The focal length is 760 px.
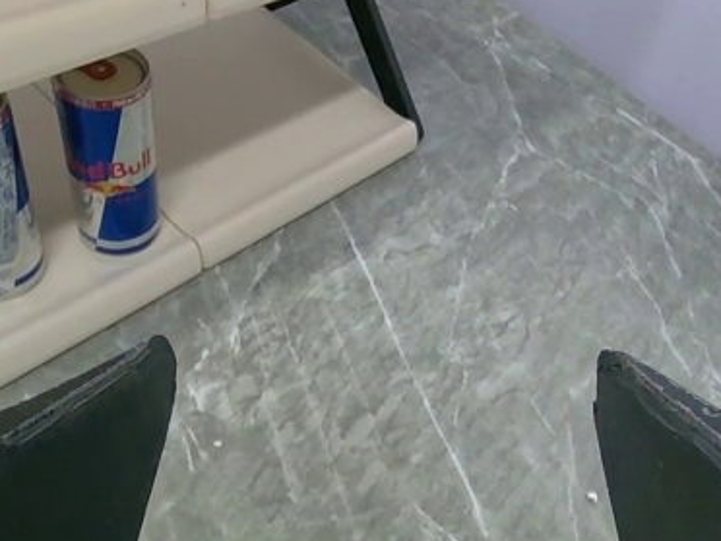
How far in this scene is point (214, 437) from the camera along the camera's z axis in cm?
47.2

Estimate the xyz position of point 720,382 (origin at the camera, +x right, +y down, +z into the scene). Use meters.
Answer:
(0.281, 0.088, 0.574)

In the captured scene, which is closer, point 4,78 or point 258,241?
point 4,78

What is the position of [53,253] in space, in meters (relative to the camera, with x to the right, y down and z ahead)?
(-0.199, -0.011, 0.507)

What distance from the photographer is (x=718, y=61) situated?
0.754 metres

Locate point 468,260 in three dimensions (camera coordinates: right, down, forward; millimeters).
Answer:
(87, -8, 606)

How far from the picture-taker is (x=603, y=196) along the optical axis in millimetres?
689

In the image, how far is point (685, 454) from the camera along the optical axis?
9.7cm

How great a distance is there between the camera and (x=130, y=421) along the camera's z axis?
0.130 meters

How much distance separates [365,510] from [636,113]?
538 mm

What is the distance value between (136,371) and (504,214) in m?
0.544

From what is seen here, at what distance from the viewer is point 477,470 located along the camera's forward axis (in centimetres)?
48.9

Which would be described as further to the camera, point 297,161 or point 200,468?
point 297,161

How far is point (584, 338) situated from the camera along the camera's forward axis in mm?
577

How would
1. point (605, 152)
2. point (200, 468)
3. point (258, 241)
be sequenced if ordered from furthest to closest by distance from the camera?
point (605, 152)
point (258, 241)
point (200, 468)

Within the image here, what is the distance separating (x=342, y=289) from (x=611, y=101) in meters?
0.409

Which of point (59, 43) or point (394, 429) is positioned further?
point (394, 429)

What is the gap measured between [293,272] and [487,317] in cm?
15.0

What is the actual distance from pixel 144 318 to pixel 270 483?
0.144 meters

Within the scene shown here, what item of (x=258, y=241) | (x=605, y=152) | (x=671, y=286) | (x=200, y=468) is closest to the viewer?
(x=200, y=468)

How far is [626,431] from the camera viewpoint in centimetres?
12.3

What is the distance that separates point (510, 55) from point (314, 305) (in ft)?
1.356

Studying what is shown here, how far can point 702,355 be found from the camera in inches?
23.14
